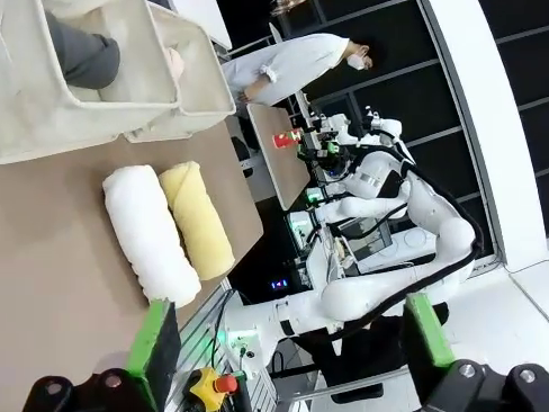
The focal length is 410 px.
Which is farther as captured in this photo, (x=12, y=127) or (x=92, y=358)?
(x=92, y=358)

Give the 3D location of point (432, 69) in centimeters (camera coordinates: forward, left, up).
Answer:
(394.9, -168.0, 144.9)

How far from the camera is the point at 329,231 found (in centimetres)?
267.7

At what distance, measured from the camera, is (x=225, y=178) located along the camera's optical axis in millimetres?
1065

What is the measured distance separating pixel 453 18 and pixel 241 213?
143.61 inches

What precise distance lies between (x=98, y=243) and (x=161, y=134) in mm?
286

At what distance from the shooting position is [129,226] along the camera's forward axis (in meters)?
0.53

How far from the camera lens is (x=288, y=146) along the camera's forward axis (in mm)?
2563

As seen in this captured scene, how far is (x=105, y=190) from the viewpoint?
1.753 ft

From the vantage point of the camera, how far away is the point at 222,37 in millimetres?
1527

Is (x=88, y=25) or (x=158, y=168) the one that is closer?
(x=88, y=25)

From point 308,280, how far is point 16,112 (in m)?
1.98

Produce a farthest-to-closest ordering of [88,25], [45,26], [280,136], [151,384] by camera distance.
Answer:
[280,136] → [88,25] → [45,26] → [151,384]

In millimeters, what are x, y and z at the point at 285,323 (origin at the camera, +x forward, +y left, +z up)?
(1043, -27, -309)

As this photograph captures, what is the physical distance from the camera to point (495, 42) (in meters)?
3.50

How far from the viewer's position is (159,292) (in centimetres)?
54.7

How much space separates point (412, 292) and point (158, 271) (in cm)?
63.2

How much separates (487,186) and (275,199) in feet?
9.61

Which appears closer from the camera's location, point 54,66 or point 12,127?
point 54,66

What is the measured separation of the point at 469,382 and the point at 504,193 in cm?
447.3

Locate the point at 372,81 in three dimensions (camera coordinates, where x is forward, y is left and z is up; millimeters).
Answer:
(4135, -1050, 1327)

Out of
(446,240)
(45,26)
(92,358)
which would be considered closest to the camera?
(45,26)

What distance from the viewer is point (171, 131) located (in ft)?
2.39
